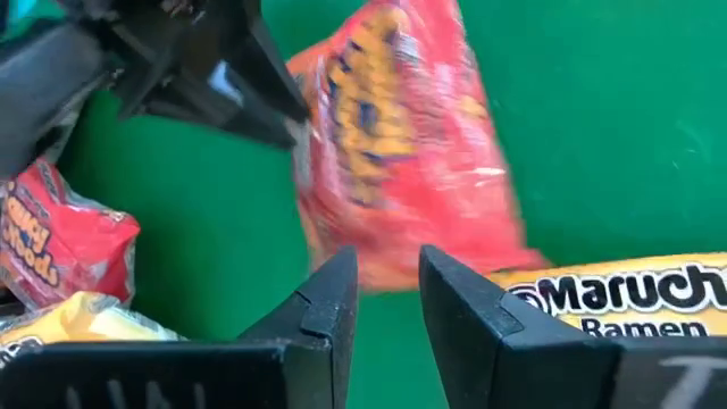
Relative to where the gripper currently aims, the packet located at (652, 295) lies 100 millimetres right and 26 millimetres down.
